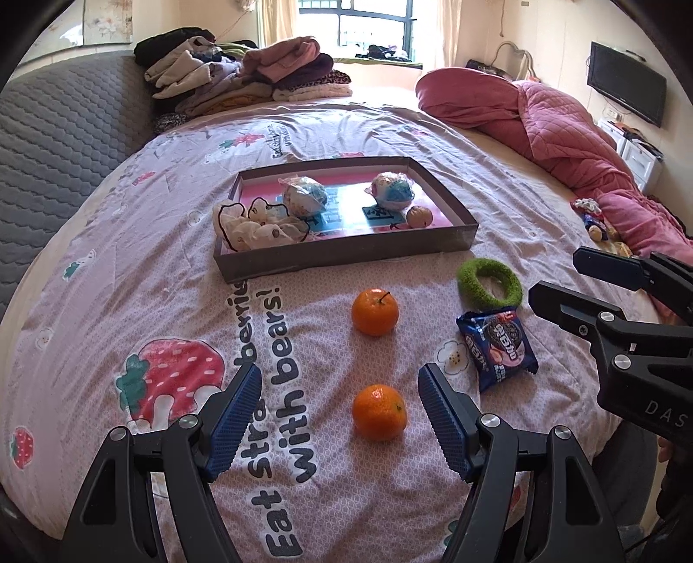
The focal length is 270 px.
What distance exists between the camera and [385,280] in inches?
10.29

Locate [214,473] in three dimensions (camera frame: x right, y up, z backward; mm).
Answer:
(-38, -52, -60)

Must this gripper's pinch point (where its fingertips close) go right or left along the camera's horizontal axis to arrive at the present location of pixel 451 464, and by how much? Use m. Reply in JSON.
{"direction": "right", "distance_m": 0.037}

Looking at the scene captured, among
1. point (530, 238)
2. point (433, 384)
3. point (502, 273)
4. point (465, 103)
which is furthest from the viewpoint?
point (465, 103)

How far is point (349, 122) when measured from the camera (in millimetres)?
625

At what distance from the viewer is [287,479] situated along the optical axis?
14.8cm

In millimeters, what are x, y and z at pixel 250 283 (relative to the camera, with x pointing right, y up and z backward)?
(-94, 14, -260)

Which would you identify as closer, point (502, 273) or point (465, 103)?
point (502, 273)

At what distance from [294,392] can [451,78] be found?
3.403 ft

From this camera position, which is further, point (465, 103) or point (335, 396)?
point (465, 103)

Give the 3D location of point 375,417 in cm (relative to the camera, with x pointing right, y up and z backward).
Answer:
(2.1, -7.6, -15.6)

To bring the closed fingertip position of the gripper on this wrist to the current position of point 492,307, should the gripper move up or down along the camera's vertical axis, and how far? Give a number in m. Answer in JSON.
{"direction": "up", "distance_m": 0.025}

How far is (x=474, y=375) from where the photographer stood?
20.1 centimetres

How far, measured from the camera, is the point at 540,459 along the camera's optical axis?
56 millimetres

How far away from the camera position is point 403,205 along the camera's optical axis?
316 mm

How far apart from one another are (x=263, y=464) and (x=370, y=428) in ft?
0.257

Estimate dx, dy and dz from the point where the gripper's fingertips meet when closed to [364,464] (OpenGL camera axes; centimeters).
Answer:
(1.5, -7.9, -2.5)

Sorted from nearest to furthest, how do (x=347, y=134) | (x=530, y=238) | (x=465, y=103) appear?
(x=530, y=238), (x=347, y=134), (x=465, y=103)

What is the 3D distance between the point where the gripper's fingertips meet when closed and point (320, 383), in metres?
0.075

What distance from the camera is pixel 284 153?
48.5 centimetres

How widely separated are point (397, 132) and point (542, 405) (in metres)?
0.666

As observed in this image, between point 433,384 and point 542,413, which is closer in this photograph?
point 433,384

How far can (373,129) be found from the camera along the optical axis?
58.6 centimetres

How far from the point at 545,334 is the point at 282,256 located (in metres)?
0.288

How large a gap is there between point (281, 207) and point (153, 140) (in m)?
0.868

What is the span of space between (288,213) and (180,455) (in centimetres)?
28.7

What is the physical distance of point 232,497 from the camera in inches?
5.36
